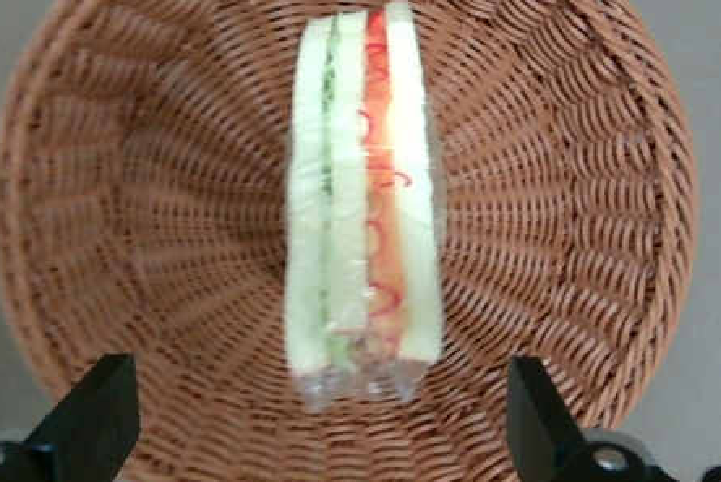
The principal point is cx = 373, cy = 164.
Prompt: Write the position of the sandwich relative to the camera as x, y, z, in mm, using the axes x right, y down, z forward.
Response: (-6, 13, 209)

